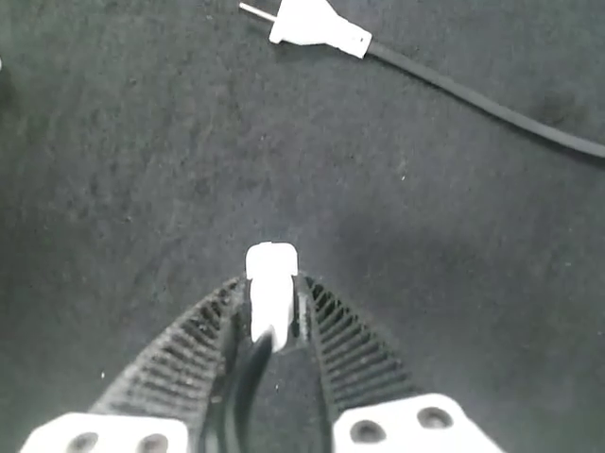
the spot at x=71, y=22 depth estimate (cm): 17
the black cloth located at x=114, y=142 range from camera (cm): 17
foreground pick, the spot at x=537, y=23 vs the spot at x=336, y=378: spot at x=336, y=378
